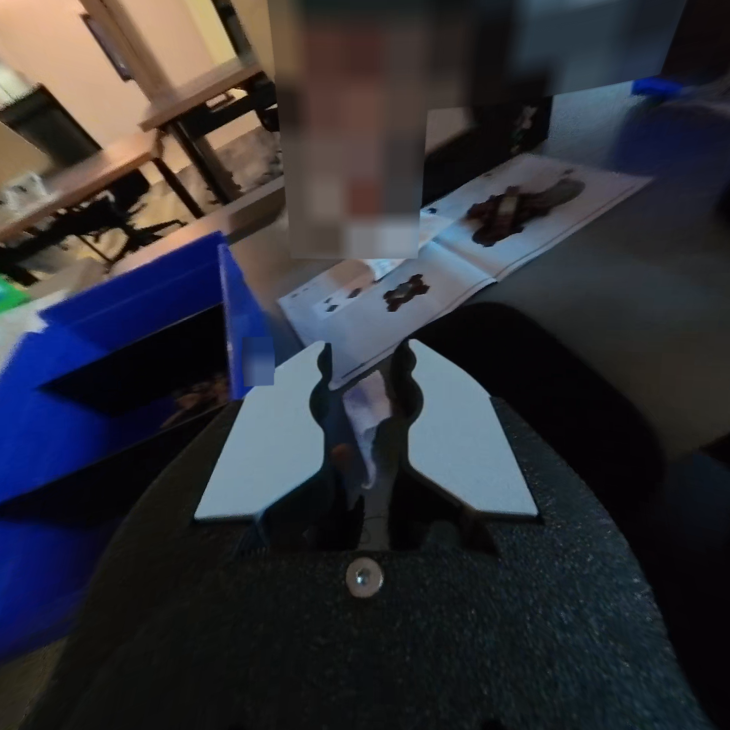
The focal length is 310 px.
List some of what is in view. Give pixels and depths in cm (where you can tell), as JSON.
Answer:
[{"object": "open instruction booklet", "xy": [395, 312], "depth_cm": 32.0}, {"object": "small crumpled clear plastic bag", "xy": [367, 411]}, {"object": "blue divided bin", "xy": [118, 327], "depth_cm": 35.7}]

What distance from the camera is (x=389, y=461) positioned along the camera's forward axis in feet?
0.758

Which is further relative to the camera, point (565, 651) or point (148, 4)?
point (148, 4)

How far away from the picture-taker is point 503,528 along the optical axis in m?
0.060

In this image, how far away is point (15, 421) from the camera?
254 mm

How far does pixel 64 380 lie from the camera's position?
11.14 inches

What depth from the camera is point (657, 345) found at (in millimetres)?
221

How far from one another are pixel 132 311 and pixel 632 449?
18.45 inches

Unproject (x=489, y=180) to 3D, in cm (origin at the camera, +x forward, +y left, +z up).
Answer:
(40.8, -16.5, 24.6)

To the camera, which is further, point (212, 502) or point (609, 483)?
point (609, 483)

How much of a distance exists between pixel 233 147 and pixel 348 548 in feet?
15.046

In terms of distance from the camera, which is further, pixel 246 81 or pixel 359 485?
pixel 246 81

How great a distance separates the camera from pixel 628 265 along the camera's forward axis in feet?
0.872

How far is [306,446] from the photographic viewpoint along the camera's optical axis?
78 millimetres

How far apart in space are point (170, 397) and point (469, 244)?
1.224 feet

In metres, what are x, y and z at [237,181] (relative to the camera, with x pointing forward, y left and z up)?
(2.851, 1.187, 1.708)

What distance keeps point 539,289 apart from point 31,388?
471mm

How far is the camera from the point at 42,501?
0.708 feet
